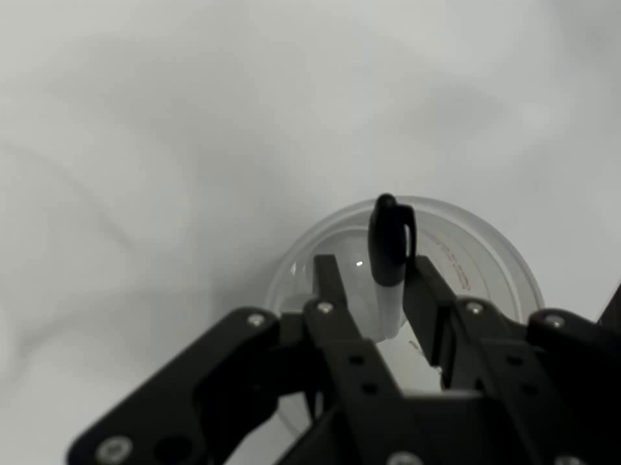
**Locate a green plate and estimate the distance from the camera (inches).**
Not in this picture

